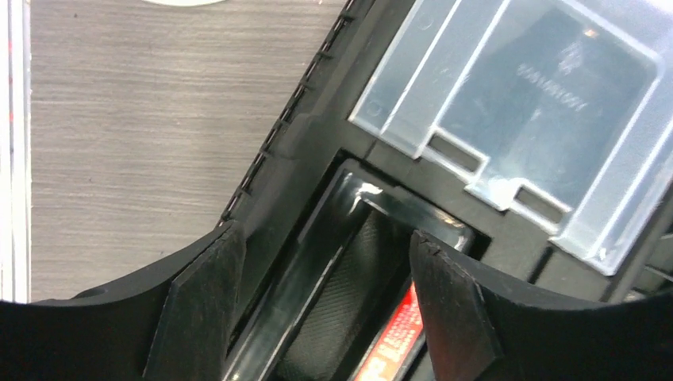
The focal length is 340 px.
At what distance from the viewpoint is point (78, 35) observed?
32.9 centimetres

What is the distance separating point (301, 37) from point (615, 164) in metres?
0.283

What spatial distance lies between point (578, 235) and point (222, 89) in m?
0.313

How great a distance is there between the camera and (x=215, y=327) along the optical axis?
0.108m

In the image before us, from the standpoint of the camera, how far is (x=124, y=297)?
6.7 cm

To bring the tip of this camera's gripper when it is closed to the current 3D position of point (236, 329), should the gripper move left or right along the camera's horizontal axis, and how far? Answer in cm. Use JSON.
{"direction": "left", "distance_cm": 3.9}

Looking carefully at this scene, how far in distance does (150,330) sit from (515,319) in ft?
0.238

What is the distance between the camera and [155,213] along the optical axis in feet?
1.117

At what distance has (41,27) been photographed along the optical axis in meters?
0.327

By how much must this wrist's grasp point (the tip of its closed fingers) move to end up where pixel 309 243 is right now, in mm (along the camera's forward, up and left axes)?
(-4, -4, 8)

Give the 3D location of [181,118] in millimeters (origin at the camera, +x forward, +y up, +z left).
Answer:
(337, 72, 153)

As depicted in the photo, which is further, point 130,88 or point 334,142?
point 130,88

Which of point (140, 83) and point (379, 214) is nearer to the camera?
point (379, 214)

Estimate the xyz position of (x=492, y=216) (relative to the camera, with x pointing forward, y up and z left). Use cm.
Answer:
(15.0, -1.1, -6.9)

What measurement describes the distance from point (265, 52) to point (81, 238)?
261mm

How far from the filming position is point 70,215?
337mm

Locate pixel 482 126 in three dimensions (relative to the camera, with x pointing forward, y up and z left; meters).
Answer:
(0.151, 0.029, -0.065)

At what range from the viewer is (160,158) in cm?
33.8

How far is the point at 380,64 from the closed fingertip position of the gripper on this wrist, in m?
0.077

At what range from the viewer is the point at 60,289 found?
0.341 metres

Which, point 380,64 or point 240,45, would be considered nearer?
point 380,64

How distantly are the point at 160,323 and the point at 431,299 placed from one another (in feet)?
0.275

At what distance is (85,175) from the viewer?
1.101 feet

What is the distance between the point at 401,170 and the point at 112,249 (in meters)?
0.324

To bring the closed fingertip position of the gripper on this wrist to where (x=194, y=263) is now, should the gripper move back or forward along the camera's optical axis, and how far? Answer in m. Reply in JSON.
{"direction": "back", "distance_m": 0.053}
